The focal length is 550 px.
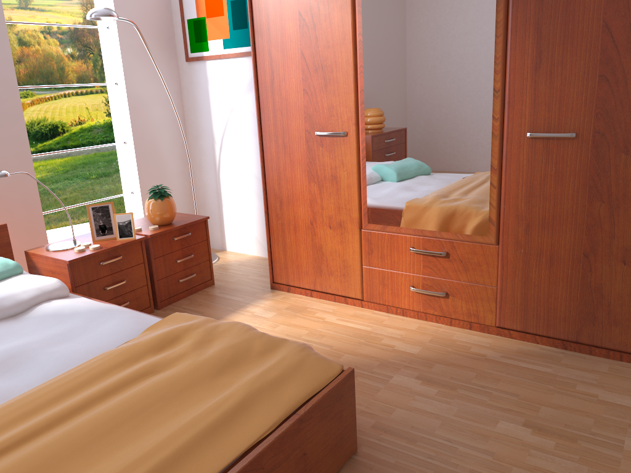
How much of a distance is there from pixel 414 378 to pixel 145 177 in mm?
2348

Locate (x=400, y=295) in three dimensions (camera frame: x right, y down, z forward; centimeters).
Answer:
(43, 30, 272)

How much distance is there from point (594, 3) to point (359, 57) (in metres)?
0.97

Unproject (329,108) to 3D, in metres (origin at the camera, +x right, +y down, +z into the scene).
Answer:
(0.07, -0.63, 2.67)

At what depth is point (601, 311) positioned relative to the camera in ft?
7.22

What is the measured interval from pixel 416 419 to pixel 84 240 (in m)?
1.90

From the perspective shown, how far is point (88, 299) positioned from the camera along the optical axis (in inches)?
92.8

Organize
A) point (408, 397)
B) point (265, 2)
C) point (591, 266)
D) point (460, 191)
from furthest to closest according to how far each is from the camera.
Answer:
point (265, 2) > point (460, 191) > point (591, 266) > point (408, 397)

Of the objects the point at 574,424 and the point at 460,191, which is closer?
the point at 574,424

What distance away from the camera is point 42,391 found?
1.56 metres

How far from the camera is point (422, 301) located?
2.66 m

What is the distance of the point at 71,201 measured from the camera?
16.9 ft

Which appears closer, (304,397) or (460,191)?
(304,397)

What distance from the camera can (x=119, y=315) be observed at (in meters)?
2.14

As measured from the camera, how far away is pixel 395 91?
2.45 metres

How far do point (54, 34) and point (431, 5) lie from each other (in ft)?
12.6

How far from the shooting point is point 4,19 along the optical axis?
2820 millimetres

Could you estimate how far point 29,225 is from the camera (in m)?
3.05

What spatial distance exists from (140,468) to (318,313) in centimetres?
164

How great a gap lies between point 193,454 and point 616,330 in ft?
5.73

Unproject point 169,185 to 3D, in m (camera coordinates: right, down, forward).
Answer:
(-1.03, -0.36, 3.85)

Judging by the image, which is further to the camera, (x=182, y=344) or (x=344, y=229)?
(x=344, y=229)

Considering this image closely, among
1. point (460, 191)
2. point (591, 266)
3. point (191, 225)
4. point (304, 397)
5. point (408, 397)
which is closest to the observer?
point (304, 397)
